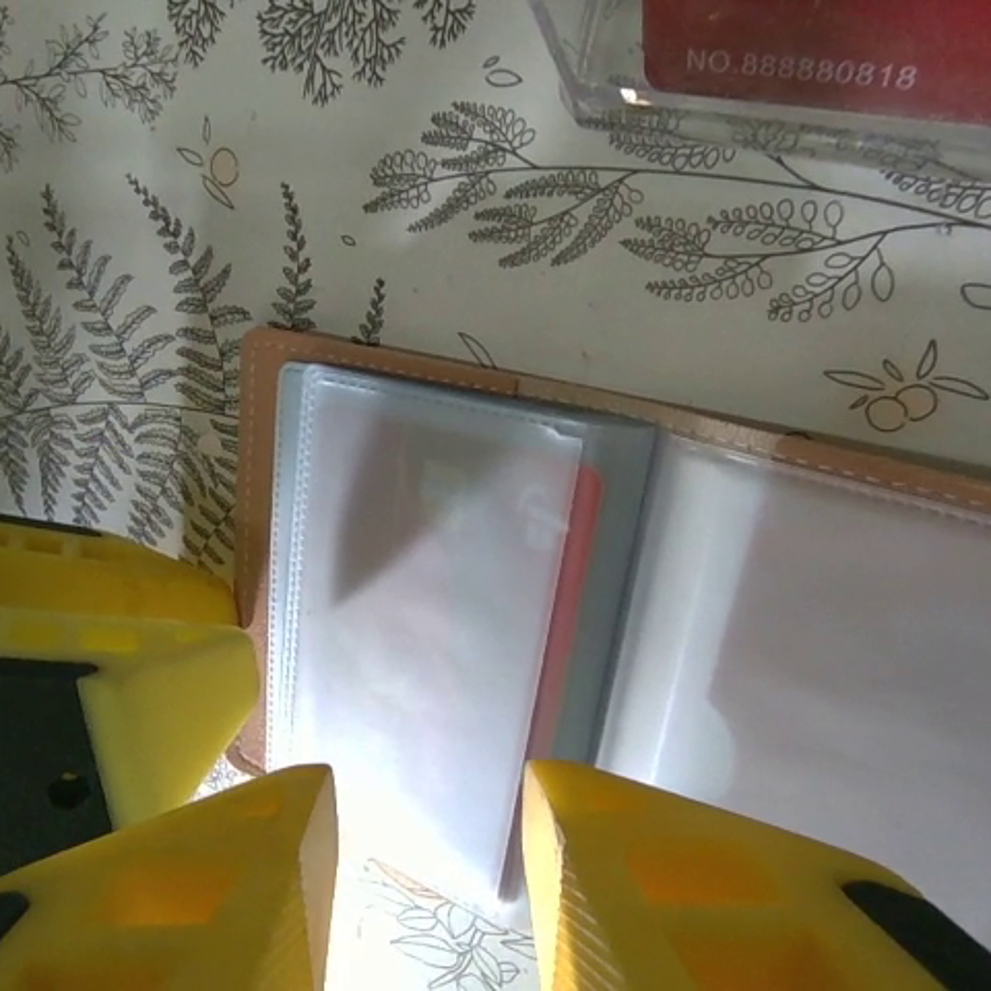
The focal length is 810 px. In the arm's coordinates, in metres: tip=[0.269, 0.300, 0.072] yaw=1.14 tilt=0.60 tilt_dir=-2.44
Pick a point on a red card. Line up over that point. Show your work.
Red card: pixel (568, 581)
Where the gripper would land: (573, 665)
Offset right in the picture ≈ -0.001 m
Offset up in the picture ≈ 0.014 m
Picture right, in the arm's axes = (cos(yaw), sin(yaw)) = (cos(1.14), sin(1.14)) = (0.418, 0.909)
Picture up, in the arm's axes = (-sin(yaw), cos(yaw)) = (-0.909, 0.418)
Move = offset right · picture right + offset up · picture up = -0.001 · (0.418, 0.909) + 0.014 · (-0.909, 0.418) = (-0.013, 0.005) m
Goal = tip + move = (0.269, 0.300) + (-0.013, 0.005) = (0.256, 0.305) m
Length of the move = √((-0.013)² + 0.005²) = 0.014 m
Lined up already (within 0.02 m)? 0.014 < 0.02, so yes
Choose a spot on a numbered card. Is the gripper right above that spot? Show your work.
Numbered card: pixel (830, 46)
Where the gripper would land: (573, 665)
Offset right in the picture ≈ 0.032 m
Offset up in the picture ≈ 0.086 m
Picture right, in the arm's axes = (cos(yaw), sin(yaw)) = (cos(1.14), sin(1.14)) = (0.418, 0.909)
Picture up, in the arm's axes = (-sin(yaw), cos(yaw)) = (-0.909, 0.418)
Move = offset right · picture right + offset up · picture up = 0.032 · (0.418, 0.909) + 0.086 · (-0.909, 0.418) = (-0.065, 0.065) m
Goal = tip + move = (0.269, 0.300) + (-0.065, 0.065) = (0.204, 0.365) m
Length of the move = √((-0.065)² + 0.065²) = 0.092 m
Lined up (within 0.02 m)? 0.092 ≥ 0.02, so no
